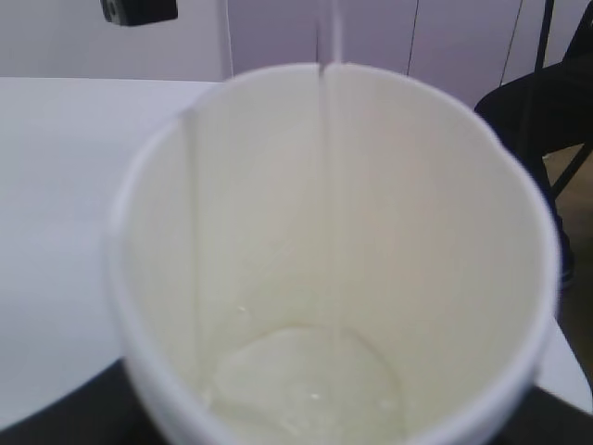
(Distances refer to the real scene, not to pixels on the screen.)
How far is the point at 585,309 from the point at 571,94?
816 millimetres

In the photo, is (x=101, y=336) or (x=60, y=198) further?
(x=60, y=198)

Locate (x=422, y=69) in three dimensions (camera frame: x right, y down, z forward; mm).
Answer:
(485, -527, 1759)

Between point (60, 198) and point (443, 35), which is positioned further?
point (443, 35)

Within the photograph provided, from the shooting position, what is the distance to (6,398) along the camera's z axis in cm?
19.5

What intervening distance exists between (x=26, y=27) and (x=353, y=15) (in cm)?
123.6

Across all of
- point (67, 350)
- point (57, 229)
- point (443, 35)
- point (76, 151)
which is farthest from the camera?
point (443, 35)

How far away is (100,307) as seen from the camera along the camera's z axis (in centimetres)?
24.8

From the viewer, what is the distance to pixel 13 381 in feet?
0.665

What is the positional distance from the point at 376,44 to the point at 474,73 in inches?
15.45

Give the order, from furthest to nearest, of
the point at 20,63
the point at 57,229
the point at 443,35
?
the point at 443,35, the point at 20,63, the point at 57,229

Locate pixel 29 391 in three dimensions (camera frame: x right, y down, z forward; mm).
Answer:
(-117, 80, 200)

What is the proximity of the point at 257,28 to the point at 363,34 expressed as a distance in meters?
0.404

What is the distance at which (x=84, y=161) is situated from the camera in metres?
0.373

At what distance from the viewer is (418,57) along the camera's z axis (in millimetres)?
1735

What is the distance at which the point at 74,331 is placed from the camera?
0.232m

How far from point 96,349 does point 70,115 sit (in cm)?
29.5

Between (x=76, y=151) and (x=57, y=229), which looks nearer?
(x=57, y=229)

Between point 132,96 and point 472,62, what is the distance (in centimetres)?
155.6

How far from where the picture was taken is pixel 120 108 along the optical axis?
1.512 feet

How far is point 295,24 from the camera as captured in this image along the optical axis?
5.659ft

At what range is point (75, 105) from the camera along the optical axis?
46.2 centimetres

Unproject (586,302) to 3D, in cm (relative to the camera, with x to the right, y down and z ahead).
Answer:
(79.5, 26.1, 126.0)
